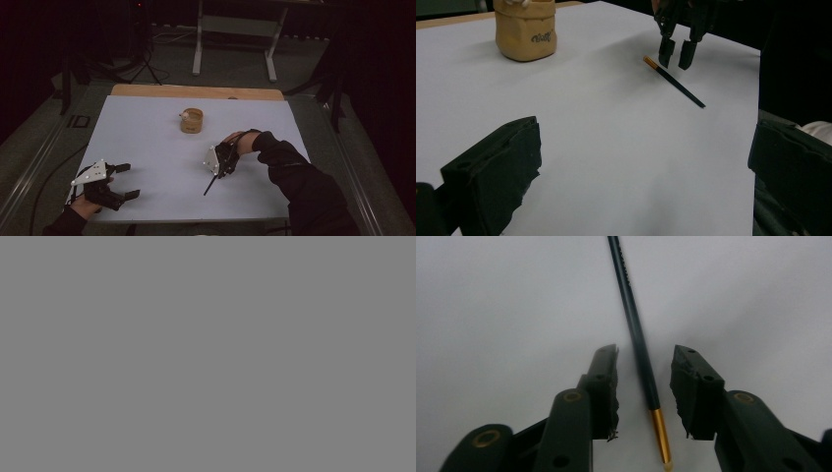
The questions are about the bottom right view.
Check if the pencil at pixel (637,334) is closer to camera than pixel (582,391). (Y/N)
N

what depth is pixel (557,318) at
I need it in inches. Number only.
4.8

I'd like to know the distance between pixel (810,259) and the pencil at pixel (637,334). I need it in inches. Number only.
4.2

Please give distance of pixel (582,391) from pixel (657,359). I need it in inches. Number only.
2.6

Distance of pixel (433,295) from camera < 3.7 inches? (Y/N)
N

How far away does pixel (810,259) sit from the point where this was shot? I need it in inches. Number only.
4.7

